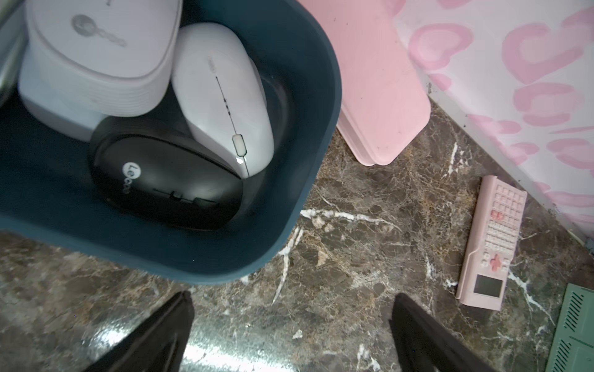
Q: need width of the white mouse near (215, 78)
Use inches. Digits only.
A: 2.4
